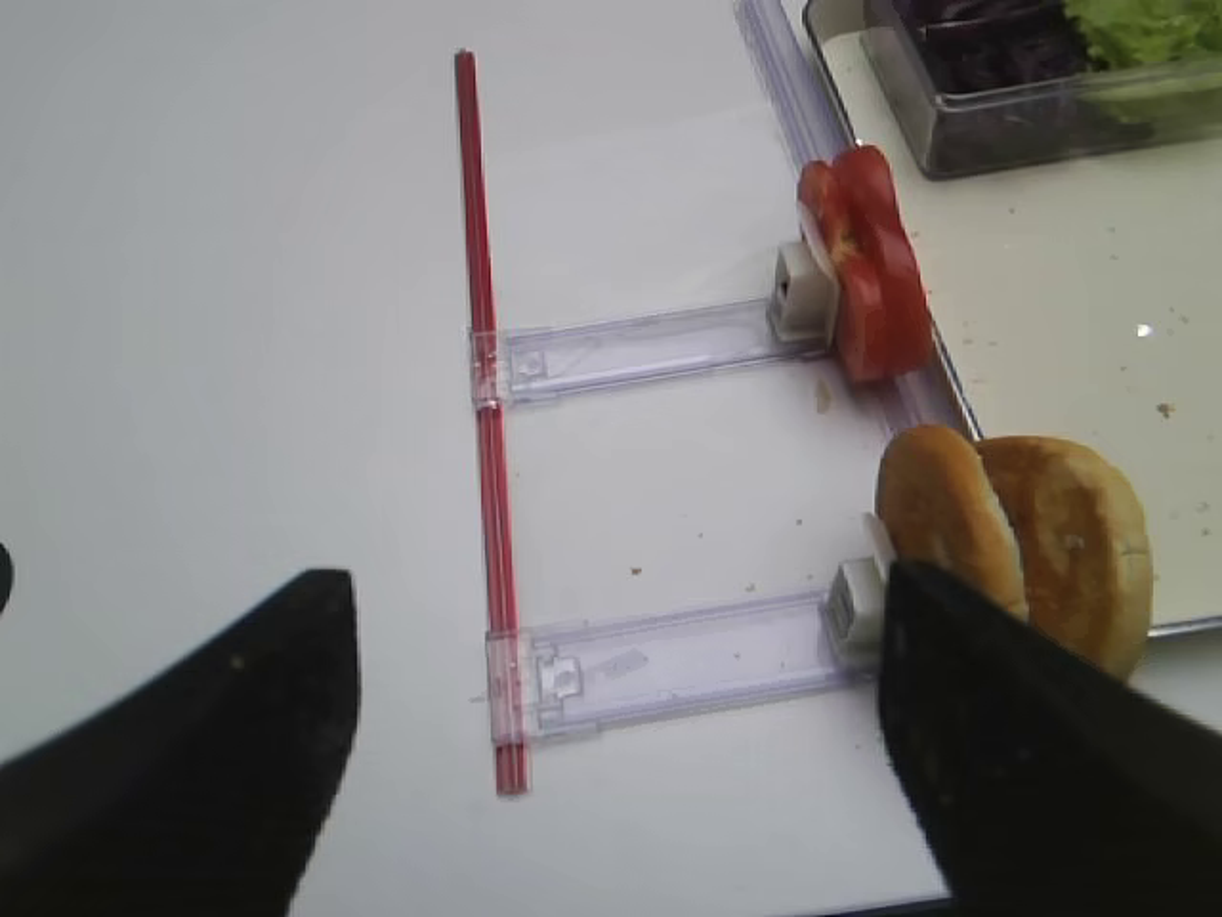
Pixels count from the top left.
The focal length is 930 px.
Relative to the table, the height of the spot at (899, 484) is 6 cm.
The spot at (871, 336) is 5 cm above the table.
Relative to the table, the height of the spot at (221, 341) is 0 cm.
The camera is 33 cm above the table.
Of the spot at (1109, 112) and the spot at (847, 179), the spot at (847, 179) is higher.
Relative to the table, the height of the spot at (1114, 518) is 8 cm.
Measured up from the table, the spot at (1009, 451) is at 7 cm.
